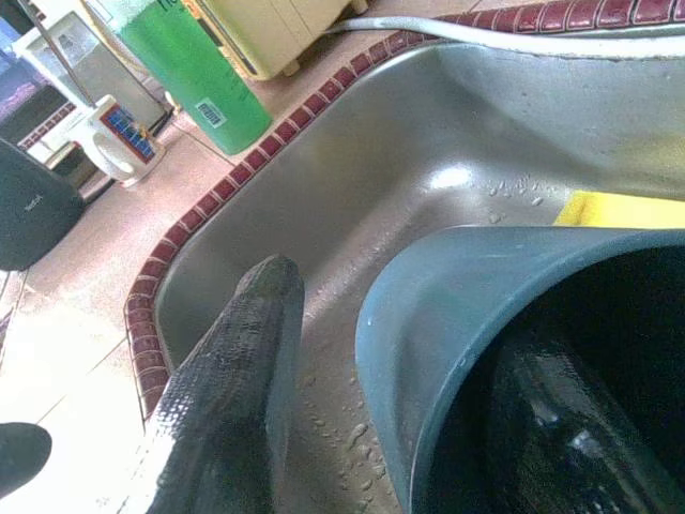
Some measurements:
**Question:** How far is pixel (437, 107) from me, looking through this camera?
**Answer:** Approximately 14.6 inches

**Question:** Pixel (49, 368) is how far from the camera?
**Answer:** Approximately 12.0 inches

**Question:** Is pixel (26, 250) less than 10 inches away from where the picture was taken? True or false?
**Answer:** False

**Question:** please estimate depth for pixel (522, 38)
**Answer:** Approximately 10.1 inches

